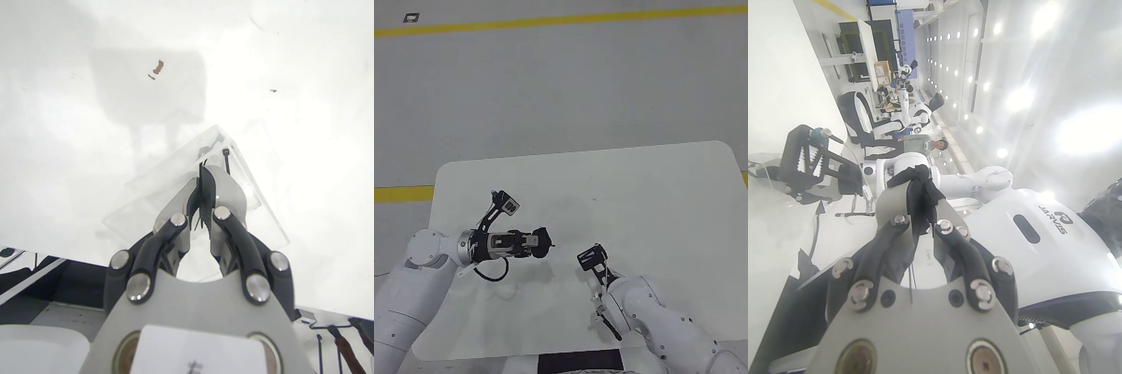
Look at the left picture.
Say how much deeper the spot at pixel column 32, row 283 sits than the spot at pixel column 242, row 256. No need to be exact. Approx. 31cm
Is the spot at pixel column 70, row 57 set back farther from the camera than the spot at pixel column 45, row 237? Answer yes or no. No
From where the camera sits, does the spot at pixel column 251, row 149 lie nearer than the spot at pixel column 159, row 57? Answer yes or no. No
So how far away from us is the spot at pixel column 181, row 157 in this picture? No need to be exact. Approx. 13cm
need distance the spot at pixel column 251, row 149 to the spot at pixel column 32, row 283
No need to be exact. Approx. 50cm
